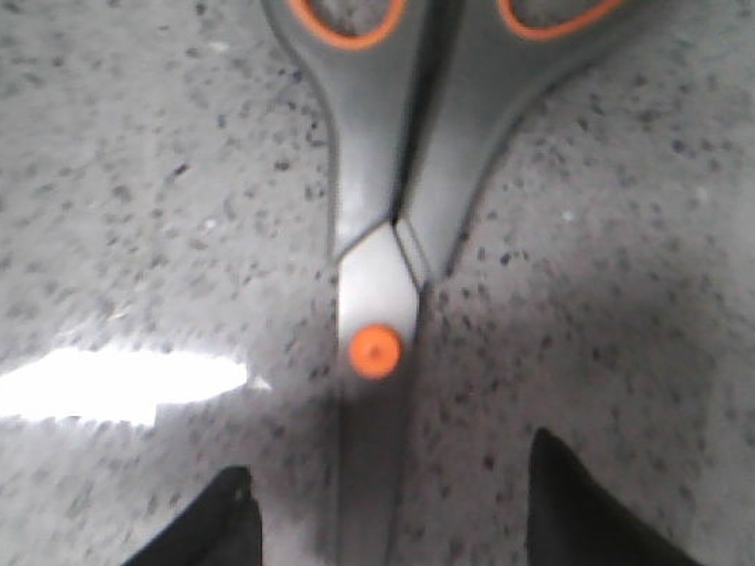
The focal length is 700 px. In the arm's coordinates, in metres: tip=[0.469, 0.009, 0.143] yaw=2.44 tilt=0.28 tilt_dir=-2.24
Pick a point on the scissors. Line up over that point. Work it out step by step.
Scissors: pixel (422, 92)
Where the gripper would land: (403, 470)
Gap right in the picture: about 0.006 m
Gap up in the picture: about 0.073 m
Picture right, in the arm's axes = (cos(yaw), sin(yaw)) = (cos(2.44), sin(2.44)) = (-0.764, 0.645)
Picture up, in the arm's axes = (-sin(yaw), cos(yaw)) = (-0.645, -0.764)
Move = gap right * picture right + gap up * picture up = 0.006 * (-0.764, 0.645) + 0.073 * (-0.645, -0.764) = (-0.052, -0.052) m
Target = tip + move = (0.469, 0.009) + (-0.052, -0.052) = (0.417, -0.043) m
Distance to move = sqrt((-0.052)^2 + (-0.052)^2) = 0.074 m
Lined up before the move (within 0.02 m)? 0.074 >= 0.02, so no
